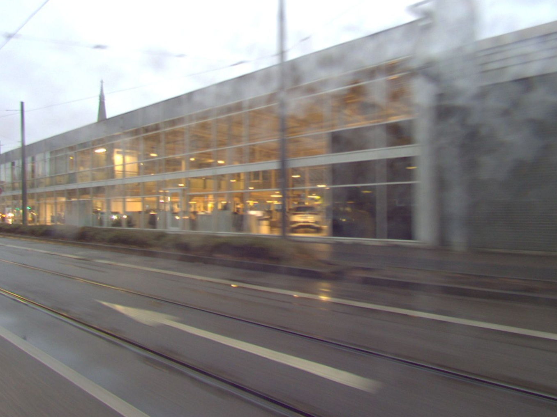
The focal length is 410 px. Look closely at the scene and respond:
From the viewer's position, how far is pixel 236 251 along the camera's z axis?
36.9 ft

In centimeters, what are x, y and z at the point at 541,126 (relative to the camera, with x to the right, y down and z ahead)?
(688, -208, 1064)

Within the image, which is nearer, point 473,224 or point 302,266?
point 302,266

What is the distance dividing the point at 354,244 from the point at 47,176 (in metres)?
29.5

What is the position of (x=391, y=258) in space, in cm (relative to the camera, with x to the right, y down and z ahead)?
(298, 128, 1081)

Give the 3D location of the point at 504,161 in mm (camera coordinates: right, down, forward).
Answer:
(6215, -1272, 11204)

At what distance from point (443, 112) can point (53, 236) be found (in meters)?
18.4

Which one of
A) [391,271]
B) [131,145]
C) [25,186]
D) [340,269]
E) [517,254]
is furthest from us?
[25,186]

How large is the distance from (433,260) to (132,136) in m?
21.9

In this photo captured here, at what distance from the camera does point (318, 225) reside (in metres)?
23.2

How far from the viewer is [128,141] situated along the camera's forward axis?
24623mm

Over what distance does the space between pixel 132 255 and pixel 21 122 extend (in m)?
29.2

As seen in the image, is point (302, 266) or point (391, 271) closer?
point (391, 271)

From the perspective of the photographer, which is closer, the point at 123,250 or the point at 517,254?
the point at 517,254

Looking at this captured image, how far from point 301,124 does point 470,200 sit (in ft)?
46.6

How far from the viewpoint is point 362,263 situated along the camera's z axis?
32.6 feet

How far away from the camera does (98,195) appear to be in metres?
29.9

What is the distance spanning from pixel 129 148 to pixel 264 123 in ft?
37.8

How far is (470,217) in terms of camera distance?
11798 mm

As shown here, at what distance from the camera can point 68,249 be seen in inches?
661

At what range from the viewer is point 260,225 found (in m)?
21.9

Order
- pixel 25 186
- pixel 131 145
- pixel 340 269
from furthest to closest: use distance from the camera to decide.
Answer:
pixel 25 186, pixel 131 145, pixel 340 269

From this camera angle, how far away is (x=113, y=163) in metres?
31.4
